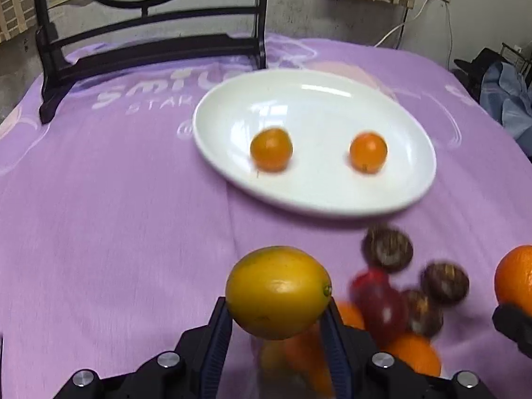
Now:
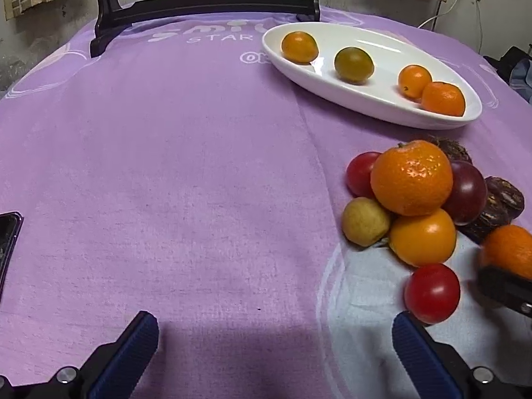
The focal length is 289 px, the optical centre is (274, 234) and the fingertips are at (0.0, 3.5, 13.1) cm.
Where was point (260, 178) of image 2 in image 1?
[186, 307]
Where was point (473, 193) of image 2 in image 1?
[391, 320]
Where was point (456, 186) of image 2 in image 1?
[374, 316]
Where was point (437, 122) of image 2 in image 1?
[375, 211]
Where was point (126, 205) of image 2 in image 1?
[79, 337]
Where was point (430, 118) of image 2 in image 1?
[364, 214]
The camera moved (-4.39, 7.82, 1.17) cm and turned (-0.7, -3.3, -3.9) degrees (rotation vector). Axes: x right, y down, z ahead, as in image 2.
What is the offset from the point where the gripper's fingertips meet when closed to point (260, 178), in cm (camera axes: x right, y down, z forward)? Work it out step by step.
Match in image 1: (186, 307)
Lens distortion: small
With the camera's turn undone = (186, 307) rotated by (0.7, 3.3, 3.9) degrees = (200, 297)
Parallax in y = 297 − 178 = 119 px
Pixels from centre = 297 − 234 = 63 px
Depth = (focal length × move down − pixels from centre × move ahead) ÷ parallax = (289 × 7.82 − 63 × 1.17) ÷ 119 = (2259.98 − 73.71) ÷ 119 = 2186.27 ÷ 119 = 18.4 cm
Right of the camera = (x − centre x) × depth ÷ focal length = (260 − 274) × 18.4 ÷ 289 = -0.9 cm
Down from the camera = (y − centre y) × depth ÷ focal length = (178 − 234) × 18.4 ÷ 289 = -3.6 cm
From the fingertips = (right, down, depth) − fingertips = (-0.9, -3.6, 18.4) − (0.0, 3.5, 13.1) = (-0.9, -7.1, 5.3) cm
Between the fingers? no
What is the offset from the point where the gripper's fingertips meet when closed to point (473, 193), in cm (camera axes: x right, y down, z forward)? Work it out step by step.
Match in image 1: (391, 320)
Lens distortion: too large to triangulate
Depth ≈ 13.5 cm
Right of the camera ≈ 11.3 cm
Down from the camera ≈ -2.3 cm
From the fingertips = (right, down, depth) − fingertips = (11.3, -2.3, 13.5) − (0.0, 3.5, 13.1) = (11.3, -5.8, 0.4) cm
Between the fingers? no
